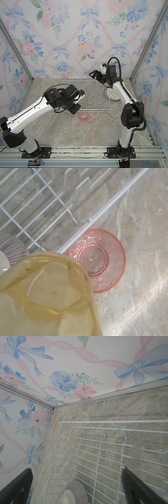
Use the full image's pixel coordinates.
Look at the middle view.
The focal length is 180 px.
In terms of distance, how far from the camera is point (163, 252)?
0.341 meters

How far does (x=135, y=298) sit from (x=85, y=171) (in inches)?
9.55

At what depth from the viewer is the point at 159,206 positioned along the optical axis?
0.343m

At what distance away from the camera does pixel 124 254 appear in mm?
341

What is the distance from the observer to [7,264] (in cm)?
27.1

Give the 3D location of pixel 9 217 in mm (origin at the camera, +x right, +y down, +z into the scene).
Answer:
(-127, -55, 334)

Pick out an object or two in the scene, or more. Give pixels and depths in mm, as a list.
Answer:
- pink tumbler (96, 259): 341 mm

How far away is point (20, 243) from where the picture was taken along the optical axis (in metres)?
0.308

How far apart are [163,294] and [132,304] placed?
2.56 inches

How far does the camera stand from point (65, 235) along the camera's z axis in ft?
1.126

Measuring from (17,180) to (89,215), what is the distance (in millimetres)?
140

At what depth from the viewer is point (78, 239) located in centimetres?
34.3

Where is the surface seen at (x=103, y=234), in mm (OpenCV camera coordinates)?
(39, -30, 342)

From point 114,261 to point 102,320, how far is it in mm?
106

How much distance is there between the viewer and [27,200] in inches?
13.57
